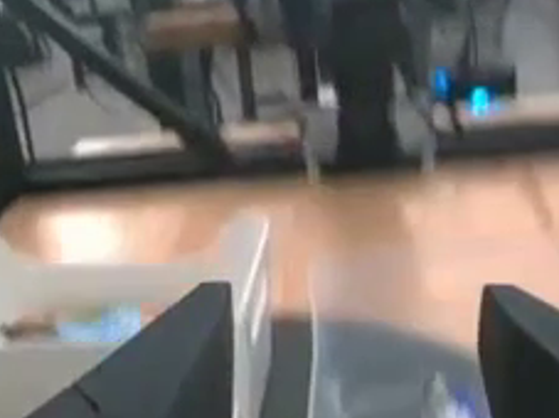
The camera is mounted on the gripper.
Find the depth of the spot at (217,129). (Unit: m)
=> 0.782 metres
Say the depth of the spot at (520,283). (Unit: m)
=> 0.518 metres
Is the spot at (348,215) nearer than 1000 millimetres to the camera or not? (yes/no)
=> yes
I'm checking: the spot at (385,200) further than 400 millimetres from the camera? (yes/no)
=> yes
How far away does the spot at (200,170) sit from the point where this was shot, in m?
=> 0.791 metres
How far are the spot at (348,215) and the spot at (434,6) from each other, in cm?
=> 18.8 centimetres
